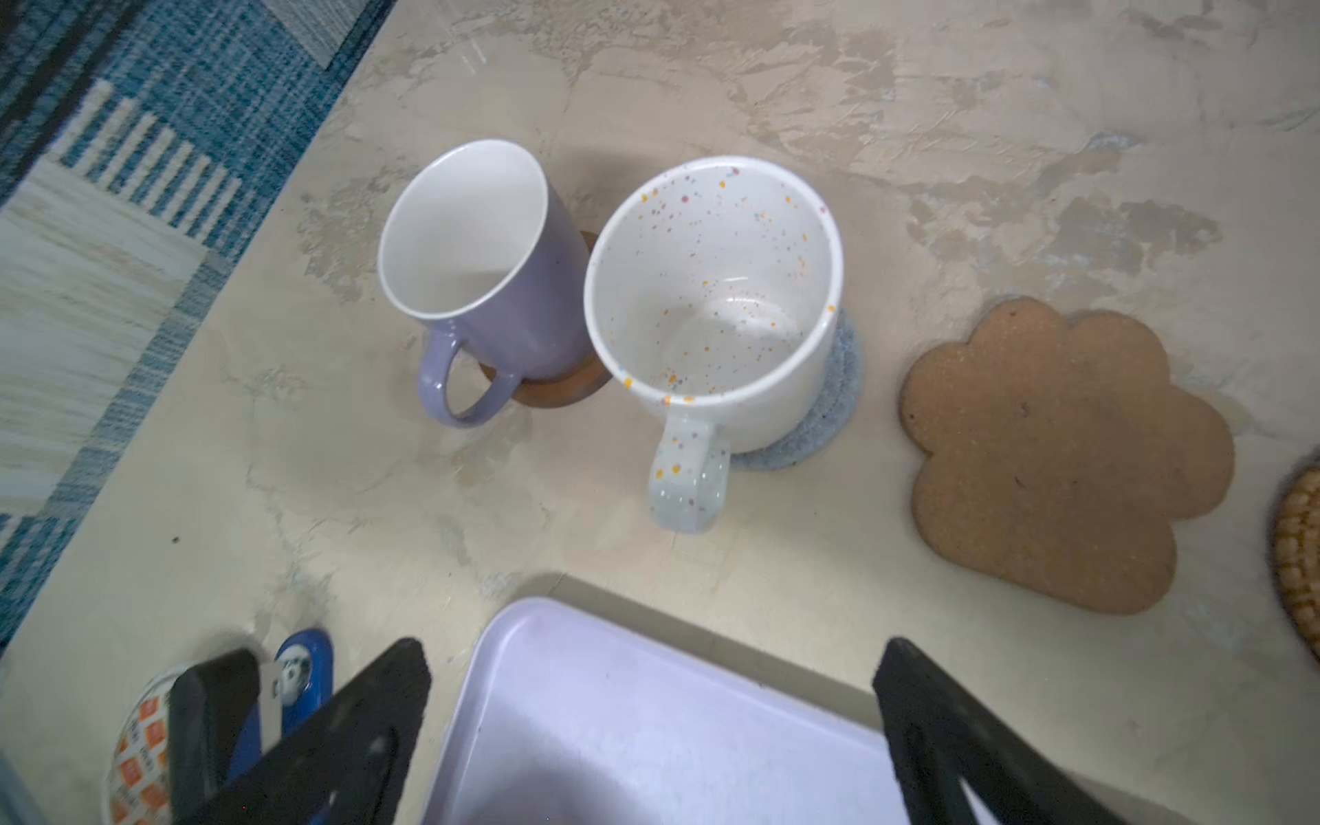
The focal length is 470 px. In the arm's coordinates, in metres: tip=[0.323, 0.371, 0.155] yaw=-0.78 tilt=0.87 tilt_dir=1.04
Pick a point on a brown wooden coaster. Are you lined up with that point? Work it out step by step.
Brown wooden coaster: pixel (561, 390)
Spot straight below the gripper: (729, 629)
Gap right in the picture ≈ -0.086 m
Gap up in the picture ≈ 0.117 m
Picture right, in the arm's axes = (cos(yaw), sin(yaw)) = (cos(-0.78), sin(-0.78)) = (0.711, -0.703)
Picture up, in the arm's axes = (-sin(yaw), cos(yaw)) = (0.703, 0.711)
Move = gap right · picture right + gap up · picture up = -0.086 · (0.711, -0.703) + 0.117 · (0.703, 0.711) = (0.021, 0.144) m
Goal = tip + move = (0.323, 0.371) + (0.021, 0.144) = (0.344, 0.515) m
Distance to move = √(0.021² + 0.144²) = 0.146 m
Lined up (within 0.02 m)? 0.146 ≥ 0.02, so no
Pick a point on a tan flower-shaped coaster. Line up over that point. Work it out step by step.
Tan flower-shaped coaster: pixel (1074, 451)
Spot straight below the gripper: (729, 629)
Gap right in the picture ≈ 0.151 m
Gap up in the picture ≈ 0.066 m
Picture right, in the arm's axes = (cos(yaw), sin(yaw)) = (cos(-0.78), sin(-0.78)) = (0.711, -0.703)
Picture up, in the arm's axes = (-sin(yaw), cos(yaw)) = (0.703, 0.711)
Move = gap right · picture right + gap up · picture up = 0.151 · (0.711, -0.703) + 0.066 · (0.703, 0.711) = (0.154, -0.059) m
Goal = tip + move = (0.323, 0.371) + (0.154, -0.059) = (0.477, 0.312) m
Distance to move = √(0.154² + (-0.059)²) = 0.165 m
Lined up to begin with (within 0.02 m)? 0.165 ≥ 0.02, so no
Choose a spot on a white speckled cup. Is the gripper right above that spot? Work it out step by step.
White speckled cup: pixel (717, 259)
Spot straight below the gripper: (729, 629)
Gap right in the picture ≈ 0.011 m, ignoring height (the point only appears left of the landing spot because of the viewpoint)
Gap up in the picture ≈ 0.150 m
Picture right, in the arm's axes = (cos(yaw), sin(yaw)) = (cos(-0.78), sin(-0.78)) = (0.711, -0.703)
Picture up, in the arm's axes = (-sin(yaw), cos(yaw)) = (0.703, 0.711)
Move = gap right · picture right + gap up · picture up = 0.011 · (0.711, -0.703) + 0.150 · (0.703, 0.711) = (0.113, 0.099) m
Goal = tip + move = (0.323, 0.371) + (0.113, 0.099) = (0.436, 0.470) m
Distance to move = √(0.113² + 0.099²) = 0.150 m
Lined up (within 0.02 m)? 0.150 ≥ 0.02, so no
